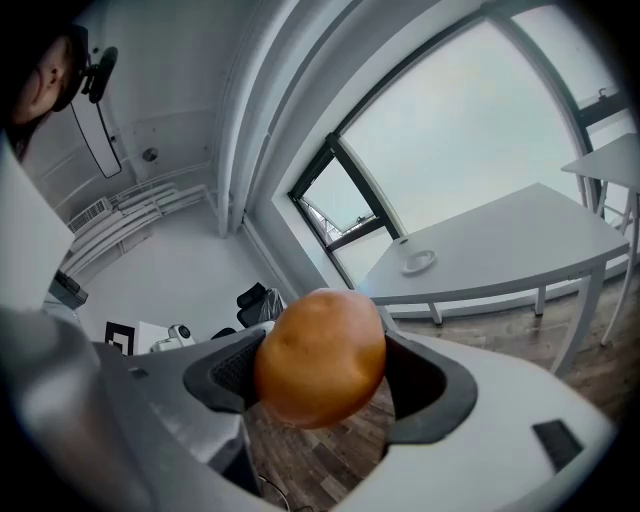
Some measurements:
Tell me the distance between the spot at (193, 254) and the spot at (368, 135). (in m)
2.689 meters

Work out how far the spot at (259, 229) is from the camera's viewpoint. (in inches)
89.4 inches

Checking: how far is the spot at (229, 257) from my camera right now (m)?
2.213 meters

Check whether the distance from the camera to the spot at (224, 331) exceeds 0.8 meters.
yes

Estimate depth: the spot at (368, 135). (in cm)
99.9 centimeters

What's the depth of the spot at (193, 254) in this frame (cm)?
191.9 centimeters

